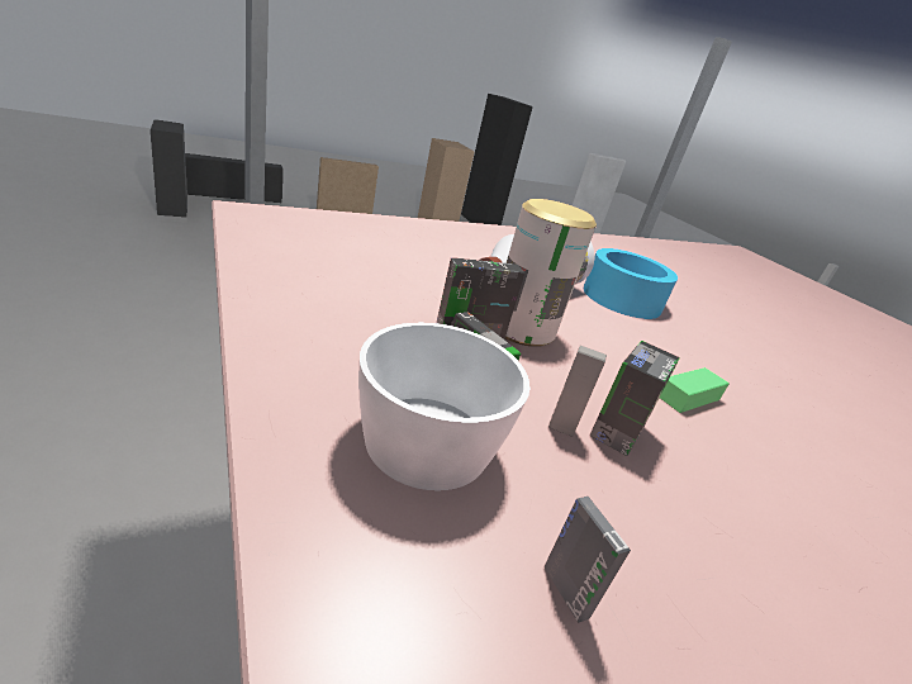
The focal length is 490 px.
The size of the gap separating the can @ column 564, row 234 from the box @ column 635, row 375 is 0.09 m.
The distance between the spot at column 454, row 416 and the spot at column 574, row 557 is 0.13 m.
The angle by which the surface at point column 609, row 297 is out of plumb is 0°.
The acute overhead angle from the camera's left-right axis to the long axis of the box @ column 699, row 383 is 32°.
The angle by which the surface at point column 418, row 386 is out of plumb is 13°.
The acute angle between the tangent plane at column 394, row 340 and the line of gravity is 5°.
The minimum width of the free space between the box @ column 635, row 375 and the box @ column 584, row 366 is 0.01 m.
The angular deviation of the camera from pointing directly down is 61°.
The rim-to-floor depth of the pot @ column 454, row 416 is 0.05 m.
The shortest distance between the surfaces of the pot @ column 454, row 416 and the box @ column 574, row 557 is 0.05 m.
